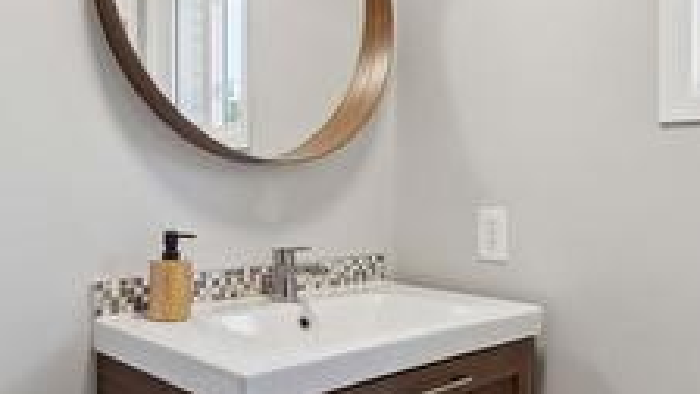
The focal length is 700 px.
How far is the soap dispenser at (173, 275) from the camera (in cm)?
131.6
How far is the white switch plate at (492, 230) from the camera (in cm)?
164.6
